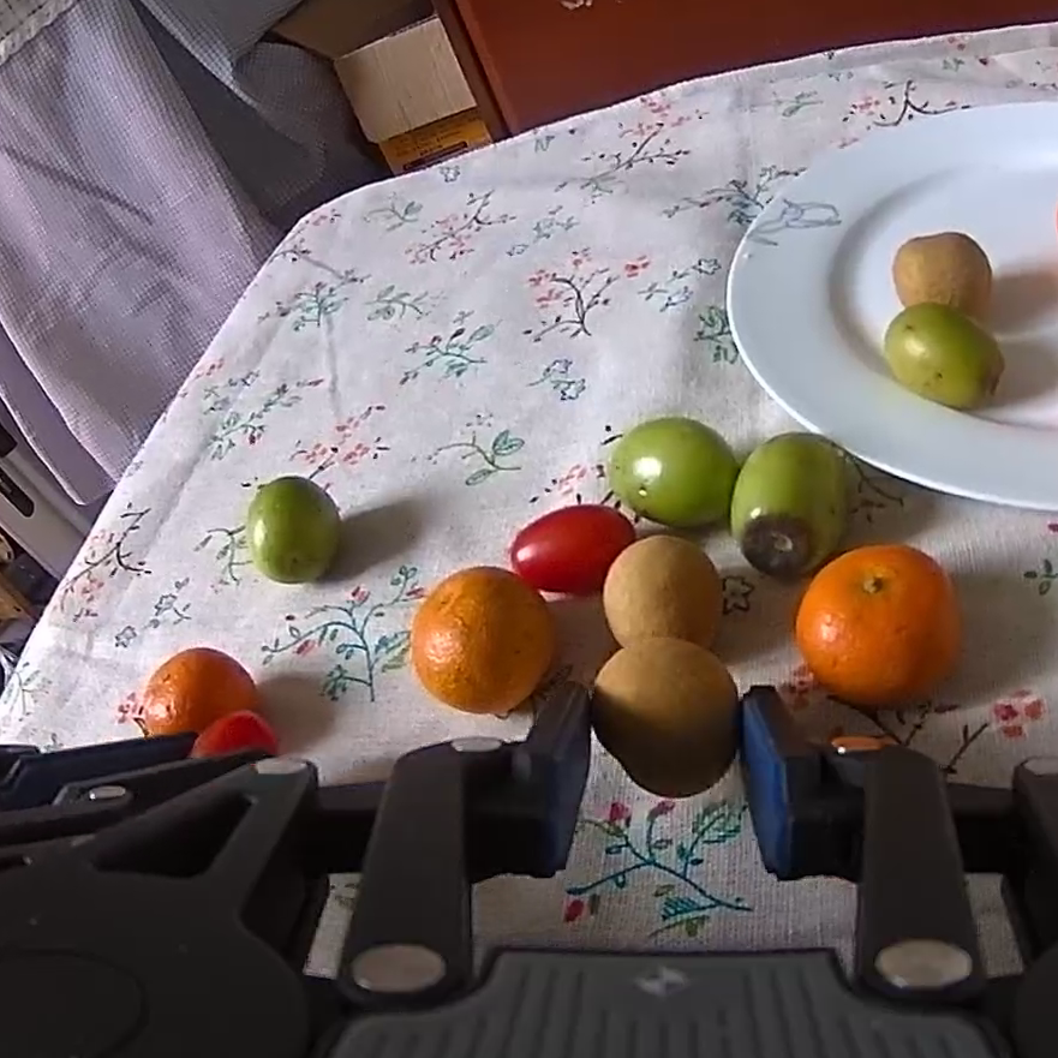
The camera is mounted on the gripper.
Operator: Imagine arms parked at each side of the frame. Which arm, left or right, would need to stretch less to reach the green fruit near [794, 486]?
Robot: right
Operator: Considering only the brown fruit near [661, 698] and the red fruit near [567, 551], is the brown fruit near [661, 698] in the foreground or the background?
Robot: the foreground
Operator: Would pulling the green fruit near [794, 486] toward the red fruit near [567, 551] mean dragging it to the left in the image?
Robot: yes
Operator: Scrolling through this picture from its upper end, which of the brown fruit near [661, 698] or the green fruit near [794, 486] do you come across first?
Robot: the green fruit
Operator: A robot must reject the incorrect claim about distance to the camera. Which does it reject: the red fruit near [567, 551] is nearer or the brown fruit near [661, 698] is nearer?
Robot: the red fruit is nearer
